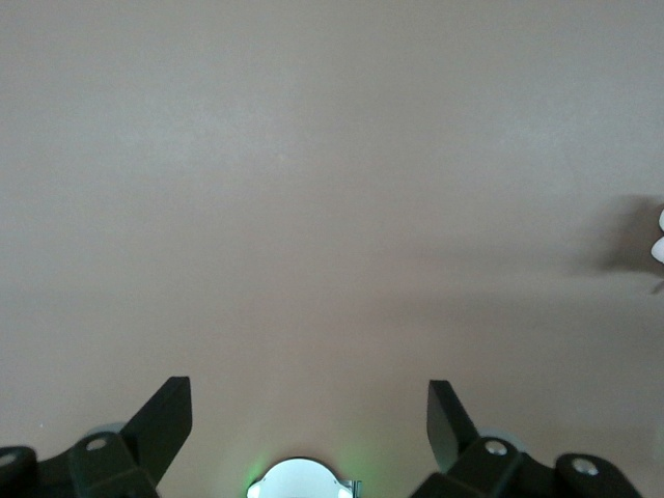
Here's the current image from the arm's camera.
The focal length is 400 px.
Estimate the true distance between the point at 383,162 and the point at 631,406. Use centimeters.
Somewhere around 55.5 centimeters.
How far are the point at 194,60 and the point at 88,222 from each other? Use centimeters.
The distance is about 29.7 centimeters.
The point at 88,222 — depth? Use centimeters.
About 62.3 centimeters from the camera.
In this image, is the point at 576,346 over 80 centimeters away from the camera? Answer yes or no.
No
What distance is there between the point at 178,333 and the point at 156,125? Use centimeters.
roughly 32.6 centimeters
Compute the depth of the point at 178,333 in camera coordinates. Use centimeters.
Estimated at 64.9 centimeters.
